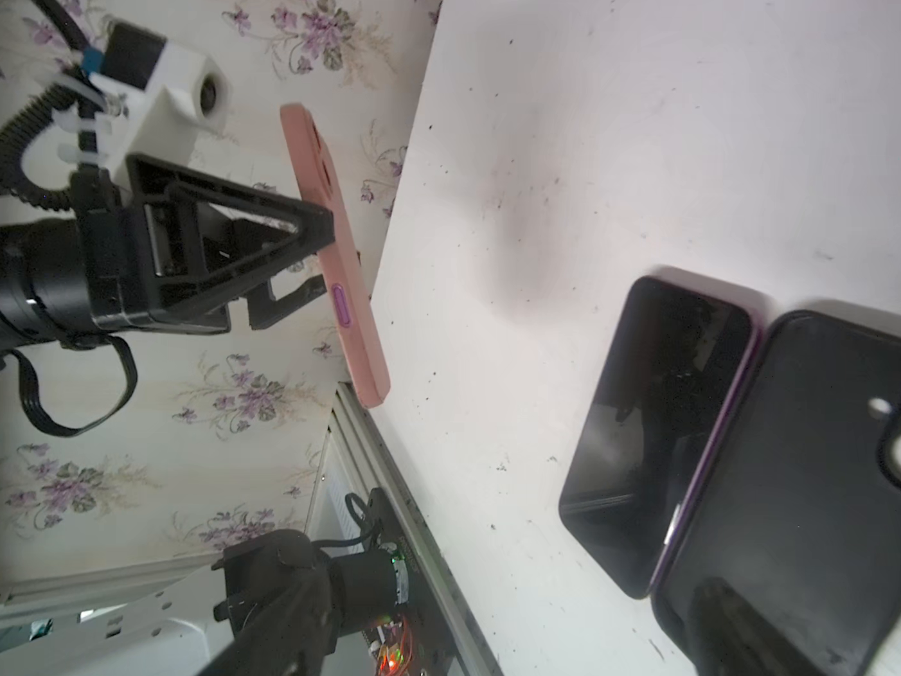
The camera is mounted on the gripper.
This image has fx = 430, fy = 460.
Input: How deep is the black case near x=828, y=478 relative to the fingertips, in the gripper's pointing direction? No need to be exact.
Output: Roughly 63 mm
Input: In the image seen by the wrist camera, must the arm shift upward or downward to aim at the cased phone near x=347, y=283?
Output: Up
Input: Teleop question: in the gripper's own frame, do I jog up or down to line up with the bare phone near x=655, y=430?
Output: Down
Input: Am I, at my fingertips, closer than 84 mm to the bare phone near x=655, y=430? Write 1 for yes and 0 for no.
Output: 0
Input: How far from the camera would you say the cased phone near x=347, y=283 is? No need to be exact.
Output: Roughly 219 mm
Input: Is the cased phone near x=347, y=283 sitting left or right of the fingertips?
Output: Left
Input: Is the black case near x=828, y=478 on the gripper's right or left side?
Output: Right
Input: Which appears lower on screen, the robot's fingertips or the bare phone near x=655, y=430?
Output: The robot's fingertips
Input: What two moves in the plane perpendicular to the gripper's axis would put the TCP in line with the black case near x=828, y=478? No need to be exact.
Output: Right: 123 mm / down: 26 mm
